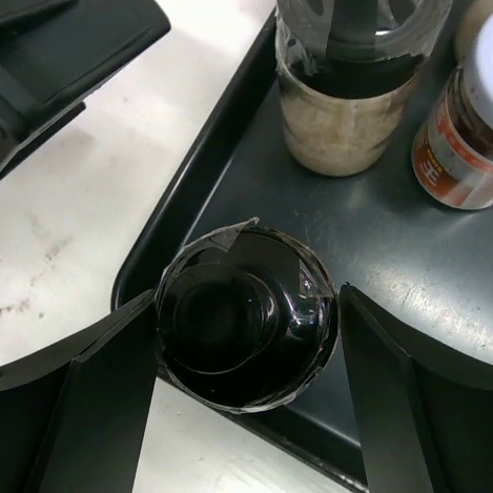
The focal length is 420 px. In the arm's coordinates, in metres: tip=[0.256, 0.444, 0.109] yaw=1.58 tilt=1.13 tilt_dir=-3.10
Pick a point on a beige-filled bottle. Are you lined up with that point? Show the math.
Beige-filled bottle: pixel (348, 104)
Going straight down, the gripper lands at: (251, 298)
Offset right in the picture ≈ 0.040 m
Offset up in the picture ≈ 0.078 m
Picture right, in the arm's axes = (cos(yaw), sin(yaw)) = (cos(1.58), sin(1.58)) = (-0.009, 1.000)
Picture up, in the arm's axes = (-sin(yaw), cos(yaw)) = (-1.000, -0.009)
Move = offset right × picture right + offset up × picture up = 0.040 × (-0.009, 1.000) + 0.078 × (-1.000, -0.009) = (-0.078, 0.039) m
New position = tip + move = (0.256, 0.444) + (-0.078, 0.039) = (0.178, 0.483) m
Length of the move = √((-0.078)² + 0.039²) = 0.087 m
Lined up (within 0.02 m)? 0.087 ≥ 0.02, so no
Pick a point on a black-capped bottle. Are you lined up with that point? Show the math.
Black-capped bottle: pixel (243, 316)
Going straight down, the gripper lands at: (251, 298)
Offset right in the picture ≈ 0.002 m
Offset up in the picture ≈ -0.009 m
Picture right, in the arm's axes = (cos(yaw), sin(yaw)) = (cos(1.58), sin(1.58)) = (-0.009, 1.000)
Picture up, in the arm's axes = (-sin(yaw), cos(yaw)) = (-1.000, -0.009)
Move = offset right × picture right + offset up × picture up = 0.002 × (-0.009, 1.000) + (-0.009) × (-1.000, -0.009) = (0.009, 0.002) m
New position = tip + move = (0.256, 0.444) + (0.009, 0.002) = (0.265, 0.446) m
Length of the move = √(0.009² + 0.002²) = 0.009 m
Lined up (within 0.02 m)? 0.009 < 0.02, so yes
